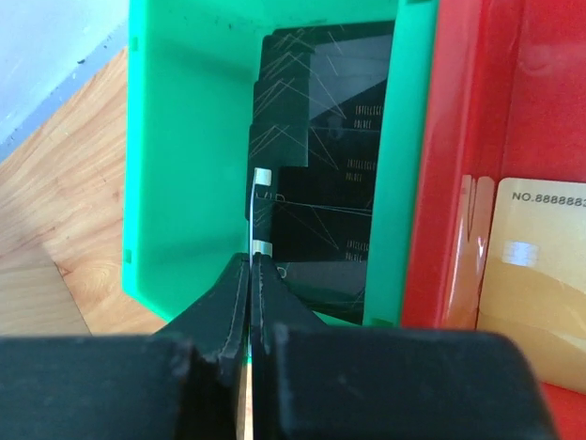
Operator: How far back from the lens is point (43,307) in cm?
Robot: 31.6 centimetres.
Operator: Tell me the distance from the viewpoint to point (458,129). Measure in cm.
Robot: 10.1 centimetres.
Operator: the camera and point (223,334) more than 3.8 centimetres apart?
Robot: Yes.
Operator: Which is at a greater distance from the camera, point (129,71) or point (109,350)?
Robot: Point (129,71).
